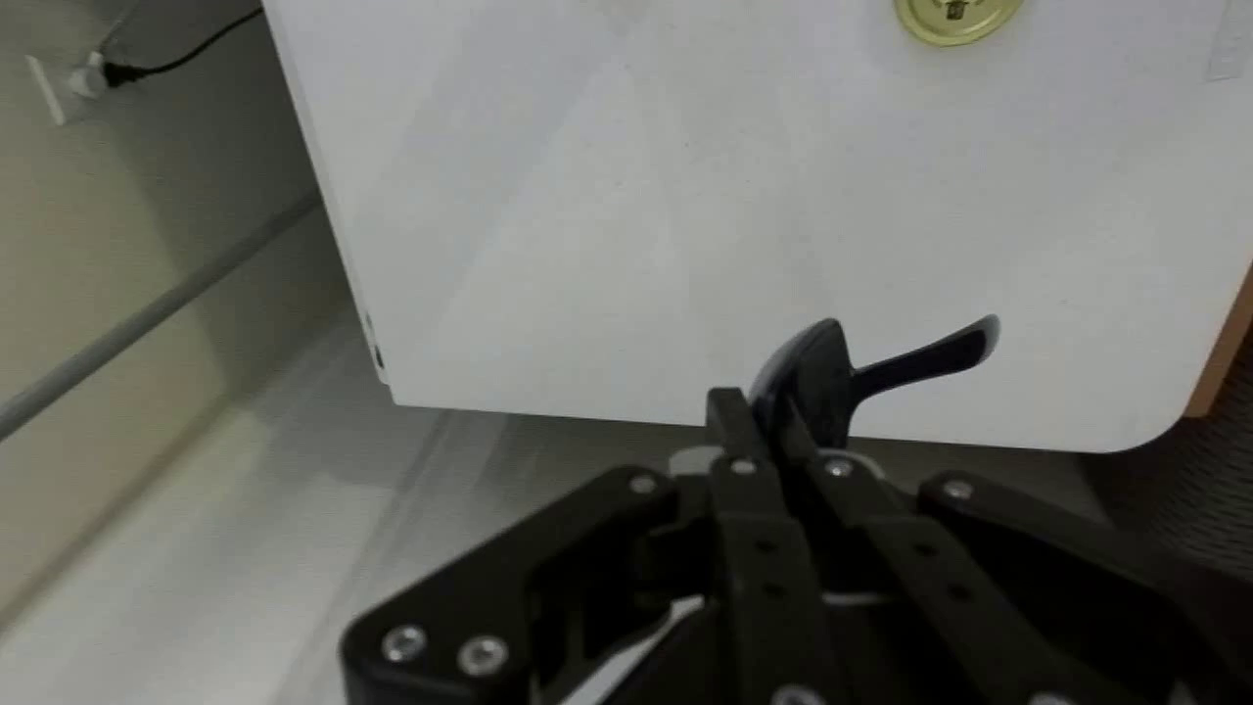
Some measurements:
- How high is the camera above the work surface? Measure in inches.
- The camera is at 18.0 inches.
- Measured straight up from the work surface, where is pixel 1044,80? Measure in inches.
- Its height is 0.0 inches.
